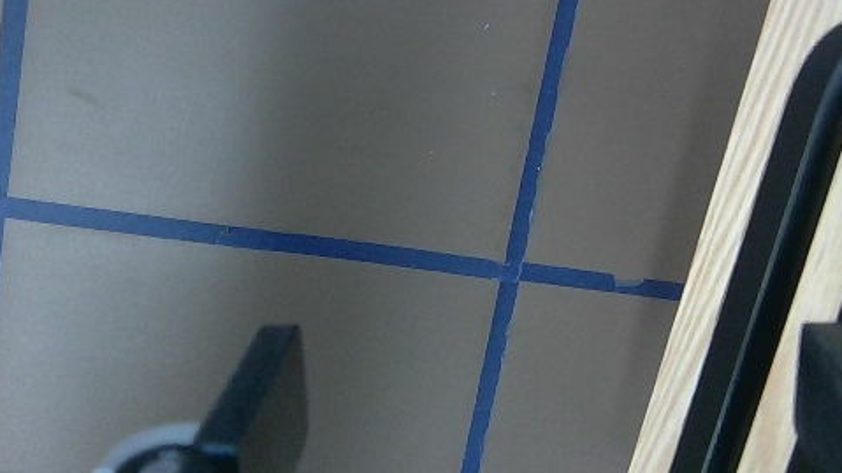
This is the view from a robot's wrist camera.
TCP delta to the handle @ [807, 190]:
42 millimeters right / 35 millimeters up / 13 millimeters back
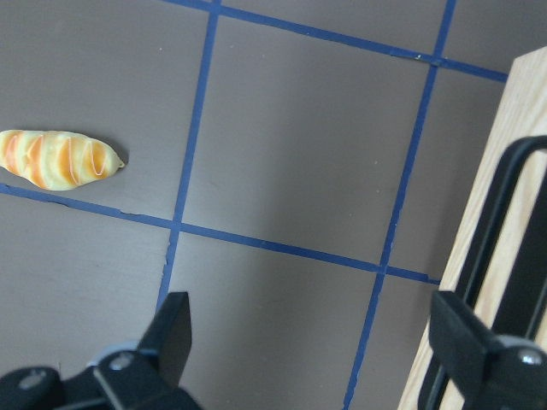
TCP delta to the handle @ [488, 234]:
88 millimeters right / 16 millimeters up / 40 millimeters forward
